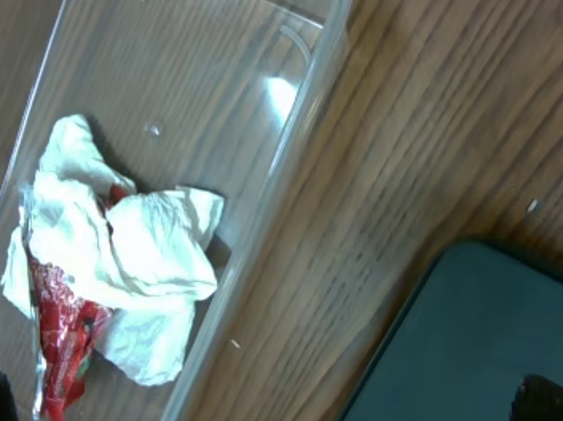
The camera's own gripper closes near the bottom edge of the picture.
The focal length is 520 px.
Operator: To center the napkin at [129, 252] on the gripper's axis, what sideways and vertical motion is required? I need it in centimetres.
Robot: Left 6.7cm / down 5.7cm
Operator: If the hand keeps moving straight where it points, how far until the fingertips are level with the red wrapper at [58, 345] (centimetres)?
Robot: 15.2cm
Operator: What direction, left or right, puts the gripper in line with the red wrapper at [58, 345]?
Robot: Left
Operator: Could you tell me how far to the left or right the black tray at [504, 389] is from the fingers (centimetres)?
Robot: Right 12.0cm
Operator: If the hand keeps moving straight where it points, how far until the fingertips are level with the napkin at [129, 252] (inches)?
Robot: 6.2in
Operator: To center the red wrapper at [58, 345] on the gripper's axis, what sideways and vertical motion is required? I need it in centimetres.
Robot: Left 11.1cm / down 11.1cm
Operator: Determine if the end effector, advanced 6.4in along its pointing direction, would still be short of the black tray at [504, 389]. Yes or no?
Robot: No
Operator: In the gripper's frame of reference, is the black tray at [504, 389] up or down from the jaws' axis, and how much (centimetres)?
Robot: Down 11.4cm
